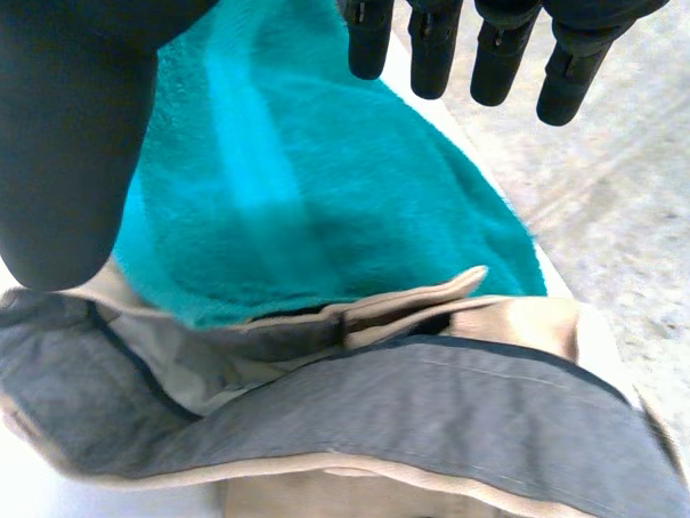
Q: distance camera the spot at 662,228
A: 55.0 centimetres
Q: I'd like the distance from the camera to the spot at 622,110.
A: 58.1 centimetres
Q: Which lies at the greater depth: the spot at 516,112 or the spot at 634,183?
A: The spot at 516,112
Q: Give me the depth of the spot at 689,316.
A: 53.1 centimetres
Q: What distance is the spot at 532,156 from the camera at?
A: 66.3 centimetres
